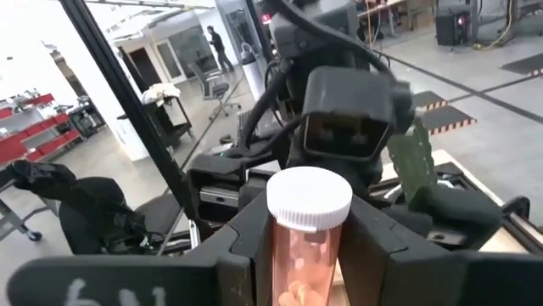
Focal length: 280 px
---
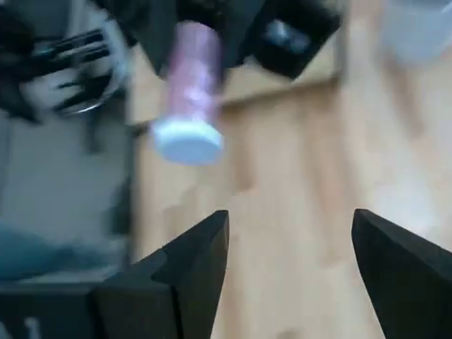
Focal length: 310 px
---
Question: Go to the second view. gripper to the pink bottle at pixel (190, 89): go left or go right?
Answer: left

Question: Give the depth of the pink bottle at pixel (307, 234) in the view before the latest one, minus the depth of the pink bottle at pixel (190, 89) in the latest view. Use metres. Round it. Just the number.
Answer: -0.05

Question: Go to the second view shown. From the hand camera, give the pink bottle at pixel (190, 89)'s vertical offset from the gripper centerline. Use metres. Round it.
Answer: 0.04 up

